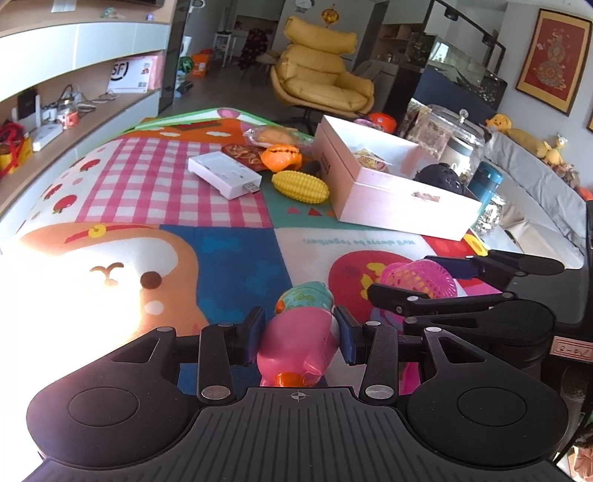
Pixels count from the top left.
(1) Give the pixel coordinates of a teal bottle. Write "None" for anything that's not in the picture.
Solution: (489, 182)
(2) Locate the colourful play mat with one point. Write "None" for anything that's not in the picture.
Solution: (230, 260)
(3) Is the surface at (388, 222) in front of the yellow armchair, as seen from the camera? Yes or no? Write "None" for anything that's not in the picture.
Solution: yes
(4) Would you say the surface at (108, 189) lies more than 96 millimeters from where the camera is? Yes or no?
Solution: yes
(5) Where in the image do you see an orange toy, and how far from the camera (in millimeters)? Write "None" for anything that's not in the picture.
Solution: (280, 158), 315 millimeters
